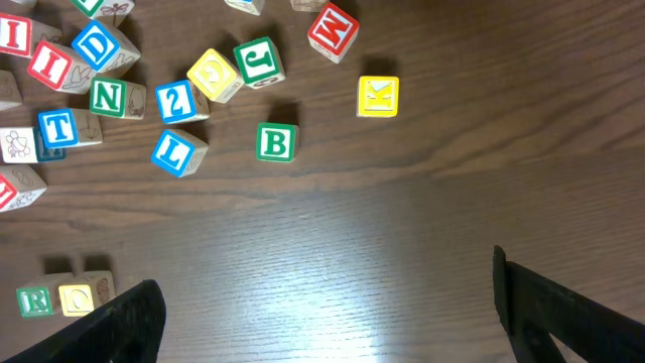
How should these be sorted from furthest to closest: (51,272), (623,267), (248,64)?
(51,272)
(623,267)
(248,64)

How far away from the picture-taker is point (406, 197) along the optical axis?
0.972 feet

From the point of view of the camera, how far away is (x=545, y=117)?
0.920 feet

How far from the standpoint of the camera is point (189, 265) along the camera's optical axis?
316 mm

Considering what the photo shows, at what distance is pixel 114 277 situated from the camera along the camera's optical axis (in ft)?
1.05

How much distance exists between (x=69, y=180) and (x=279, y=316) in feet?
0.79

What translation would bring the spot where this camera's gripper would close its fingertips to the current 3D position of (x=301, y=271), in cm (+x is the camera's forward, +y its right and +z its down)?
(21.6, -1.6, 5.2)

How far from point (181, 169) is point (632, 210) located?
0.39m

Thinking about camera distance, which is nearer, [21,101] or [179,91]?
[179,91]

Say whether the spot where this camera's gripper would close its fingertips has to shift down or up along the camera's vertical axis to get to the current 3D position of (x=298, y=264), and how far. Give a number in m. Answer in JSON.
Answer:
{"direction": "down", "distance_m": 0.045}

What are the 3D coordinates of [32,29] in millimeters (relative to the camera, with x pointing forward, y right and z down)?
(262, -232, -121)

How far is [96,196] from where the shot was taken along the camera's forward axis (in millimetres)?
310

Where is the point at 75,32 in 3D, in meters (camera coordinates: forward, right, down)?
(0.288, -0.218, -0.131)

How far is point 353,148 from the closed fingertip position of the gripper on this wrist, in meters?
0.21

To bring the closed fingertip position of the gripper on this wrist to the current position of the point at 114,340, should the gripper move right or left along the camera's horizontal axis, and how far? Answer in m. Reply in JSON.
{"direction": "left", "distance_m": 0.047}

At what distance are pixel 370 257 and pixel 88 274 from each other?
0.27m

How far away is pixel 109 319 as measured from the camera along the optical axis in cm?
7.3

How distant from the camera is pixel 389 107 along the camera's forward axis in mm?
256

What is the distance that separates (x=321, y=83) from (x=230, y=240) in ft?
0.55

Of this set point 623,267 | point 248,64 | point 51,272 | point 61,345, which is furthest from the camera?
point 51,272

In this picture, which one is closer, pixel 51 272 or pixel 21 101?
pixel 21 101

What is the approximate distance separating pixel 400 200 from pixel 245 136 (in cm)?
15.2

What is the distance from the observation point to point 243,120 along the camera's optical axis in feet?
0.96

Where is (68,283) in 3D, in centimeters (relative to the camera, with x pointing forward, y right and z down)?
(29.7, -23.1, 9.5)

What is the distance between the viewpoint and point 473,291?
1.003 feet

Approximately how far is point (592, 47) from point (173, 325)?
17.99 inches
